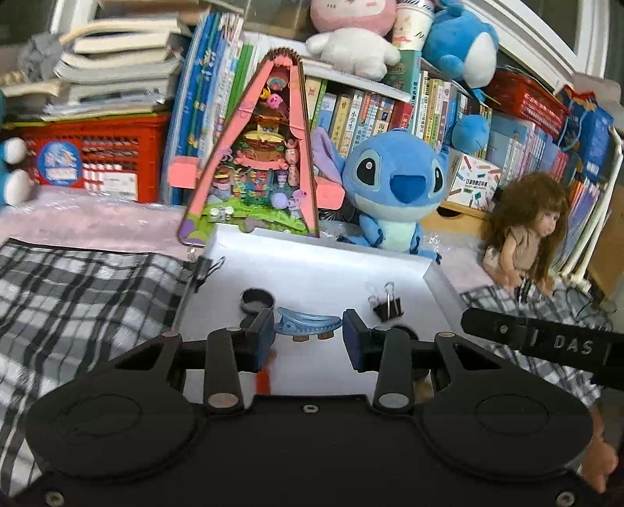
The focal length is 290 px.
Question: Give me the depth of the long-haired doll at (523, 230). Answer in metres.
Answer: Approx. 0.450 metres

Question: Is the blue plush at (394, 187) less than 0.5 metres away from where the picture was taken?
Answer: Yes

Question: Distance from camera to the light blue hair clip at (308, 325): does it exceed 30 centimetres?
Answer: No

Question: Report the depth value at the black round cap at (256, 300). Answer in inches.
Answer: Approx. 10.8 inches

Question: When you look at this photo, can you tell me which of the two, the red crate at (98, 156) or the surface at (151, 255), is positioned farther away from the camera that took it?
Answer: The red crate at (98, 156)

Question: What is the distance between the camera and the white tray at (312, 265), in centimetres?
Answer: Approx. 35.4 centimetres

